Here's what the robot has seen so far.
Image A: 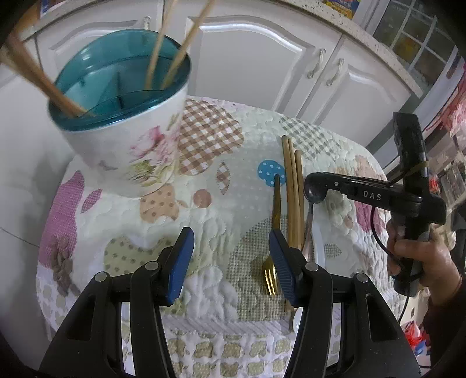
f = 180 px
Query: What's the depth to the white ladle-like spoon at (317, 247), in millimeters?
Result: Approx. 179 mm.
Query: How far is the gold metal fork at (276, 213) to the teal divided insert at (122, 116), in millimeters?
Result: Approx. 173 mm.
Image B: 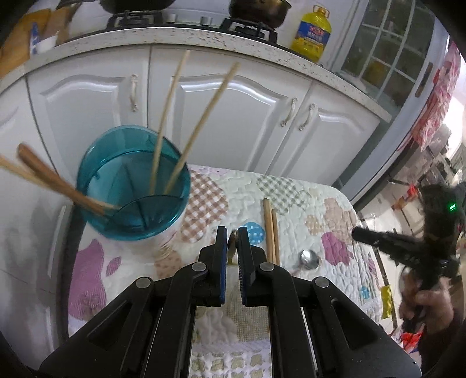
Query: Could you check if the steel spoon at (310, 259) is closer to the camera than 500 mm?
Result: Yes.
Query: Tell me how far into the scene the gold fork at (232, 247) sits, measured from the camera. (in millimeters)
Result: Approx. 120 mm.
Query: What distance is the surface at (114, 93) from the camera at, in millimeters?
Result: Approx. 345 mm.
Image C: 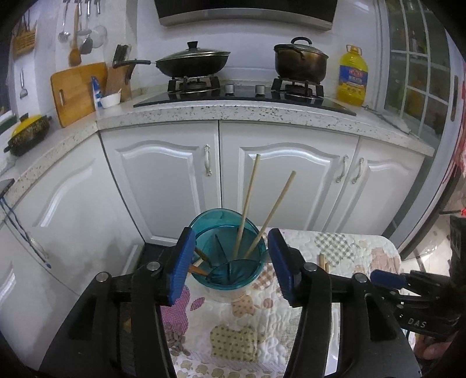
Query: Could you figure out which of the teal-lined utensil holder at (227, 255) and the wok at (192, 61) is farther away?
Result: The wok.
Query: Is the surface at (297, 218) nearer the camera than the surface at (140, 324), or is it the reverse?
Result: The surface at (140, 324).
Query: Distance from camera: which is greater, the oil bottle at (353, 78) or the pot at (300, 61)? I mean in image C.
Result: The oil bottle.
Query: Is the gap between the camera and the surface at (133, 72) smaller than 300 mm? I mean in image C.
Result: No.
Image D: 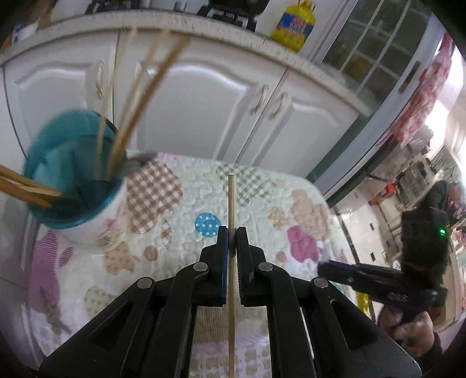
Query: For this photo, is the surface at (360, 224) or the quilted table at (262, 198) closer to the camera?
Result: The quilted table at (262, 198).
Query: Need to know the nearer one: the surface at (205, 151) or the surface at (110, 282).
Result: The surface at (110, 282).
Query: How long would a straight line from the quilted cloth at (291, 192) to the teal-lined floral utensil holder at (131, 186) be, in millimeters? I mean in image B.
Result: Approx. 308 mm.
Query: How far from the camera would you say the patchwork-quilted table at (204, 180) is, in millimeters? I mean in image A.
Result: Approx. 199 mm.
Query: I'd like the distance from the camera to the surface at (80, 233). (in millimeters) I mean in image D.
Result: Approx. 108 mm.
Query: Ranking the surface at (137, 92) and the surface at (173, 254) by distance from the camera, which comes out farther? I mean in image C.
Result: The surface at (137, 92).
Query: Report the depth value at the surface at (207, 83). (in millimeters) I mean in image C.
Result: Approx. 680 mm.
